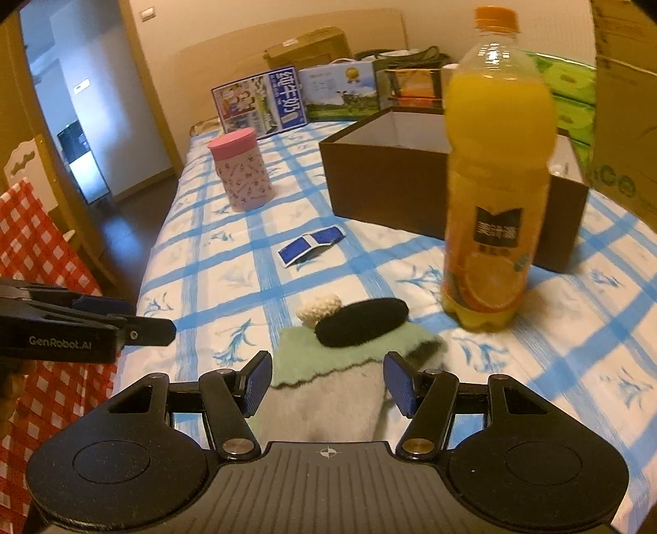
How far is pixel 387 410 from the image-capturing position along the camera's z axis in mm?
228

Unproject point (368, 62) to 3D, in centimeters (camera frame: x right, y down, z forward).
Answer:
(11.7, -65.2, 73.0)

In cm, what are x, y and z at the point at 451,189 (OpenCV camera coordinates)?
(9.7, -7.4, 22.2)

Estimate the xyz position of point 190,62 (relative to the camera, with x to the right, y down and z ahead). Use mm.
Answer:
(-752, -1201, 1226)

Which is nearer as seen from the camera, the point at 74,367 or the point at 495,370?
the point at 495,370

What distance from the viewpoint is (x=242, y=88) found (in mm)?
802

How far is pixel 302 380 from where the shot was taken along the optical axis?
0.781 ft

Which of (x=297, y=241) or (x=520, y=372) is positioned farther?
(x=297, y=241)

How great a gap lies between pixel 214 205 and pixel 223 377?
0.556 m

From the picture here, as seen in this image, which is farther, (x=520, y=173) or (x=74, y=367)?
(x=74, y=367)

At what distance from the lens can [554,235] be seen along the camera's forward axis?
0.883 feet

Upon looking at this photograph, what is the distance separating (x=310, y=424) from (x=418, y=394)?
0.137 meters

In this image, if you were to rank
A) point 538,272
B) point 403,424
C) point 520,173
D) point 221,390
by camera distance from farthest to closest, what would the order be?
point 538,272
point 403,424
point 520,173
point 221,390

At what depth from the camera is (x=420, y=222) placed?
1.233ft

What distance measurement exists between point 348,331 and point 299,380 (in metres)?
0.058

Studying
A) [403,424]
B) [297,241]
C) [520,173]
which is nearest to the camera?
[520,173]

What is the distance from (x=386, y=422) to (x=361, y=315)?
9.7cm

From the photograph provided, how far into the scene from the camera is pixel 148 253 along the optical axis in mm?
1619

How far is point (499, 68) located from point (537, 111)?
0.123 ft

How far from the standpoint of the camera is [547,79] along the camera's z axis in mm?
384

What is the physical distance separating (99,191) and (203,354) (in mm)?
3206

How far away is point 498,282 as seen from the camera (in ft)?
0.744

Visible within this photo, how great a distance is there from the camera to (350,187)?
1.326 feet
